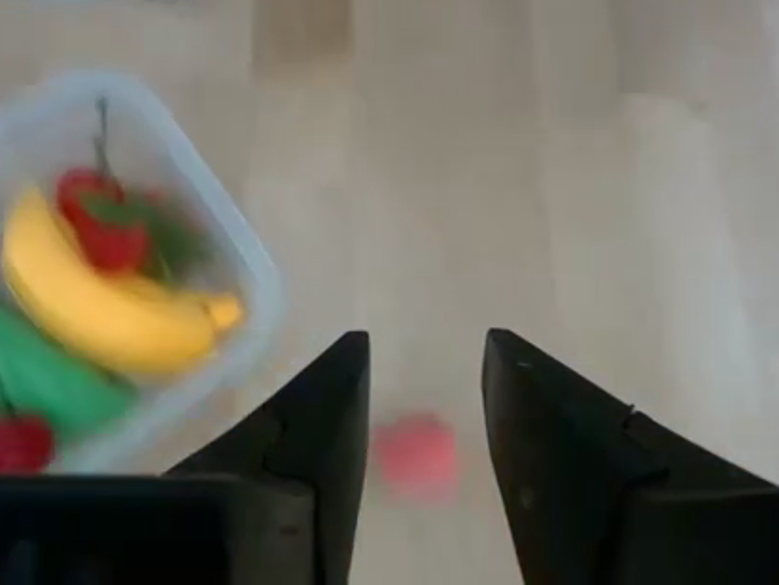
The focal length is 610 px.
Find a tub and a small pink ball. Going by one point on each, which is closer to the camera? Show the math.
Tub: pixel (244, 264), depth: about 25.8 cm
Small pink ball: pixel (418, 459), depth: about 22.9 cm
Compare the depths: 22.9 < 25.8
Closer to the camera: small pink ball
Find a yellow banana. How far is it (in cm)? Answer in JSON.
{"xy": [112, 303], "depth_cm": 21.4}
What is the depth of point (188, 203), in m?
0.25
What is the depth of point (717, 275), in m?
0.29
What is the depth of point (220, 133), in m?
0.28
